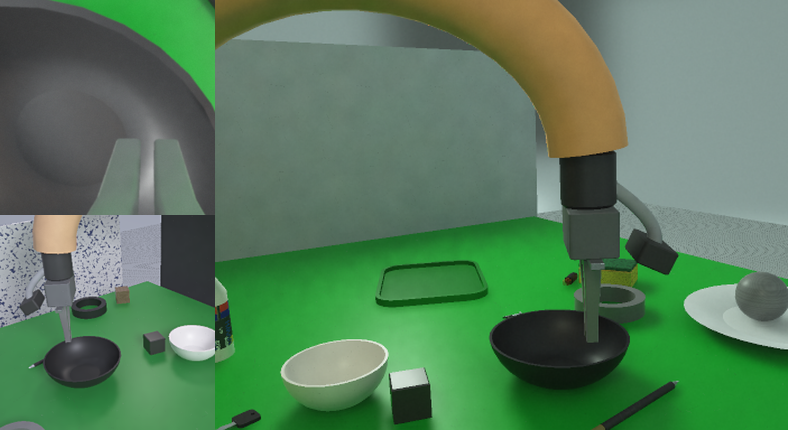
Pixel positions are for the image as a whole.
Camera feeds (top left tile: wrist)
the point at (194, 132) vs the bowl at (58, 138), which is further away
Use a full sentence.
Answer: Between the point at (194, 132) and the bowl at (58, 138), the object deeper in the scene is the bowl at (58, 138).
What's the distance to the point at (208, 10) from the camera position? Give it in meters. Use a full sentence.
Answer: The z-distance from the camera to the point at (208, 10) is 0.126m.
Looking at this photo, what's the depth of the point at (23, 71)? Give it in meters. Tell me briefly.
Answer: The point at (23, 71) is at a depth of 0.144m.
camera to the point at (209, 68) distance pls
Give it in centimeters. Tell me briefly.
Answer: The point at (209, 68) is at a depth of 13.7cm.
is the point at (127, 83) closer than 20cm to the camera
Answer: yep
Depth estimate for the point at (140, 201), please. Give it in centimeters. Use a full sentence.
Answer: Seen from the camera, the point at (140, 201) lies at a depth of 16.3cm.
